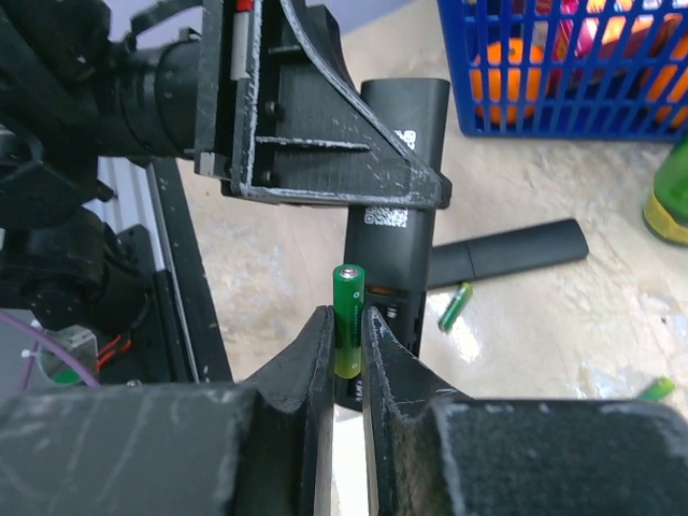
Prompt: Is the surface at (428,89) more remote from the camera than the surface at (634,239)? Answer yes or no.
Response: No

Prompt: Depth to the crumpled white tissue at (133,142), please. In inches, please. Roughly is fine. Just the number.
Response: Not in view

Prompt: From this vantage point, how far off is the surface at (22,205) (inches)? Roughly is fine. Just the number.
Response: 9

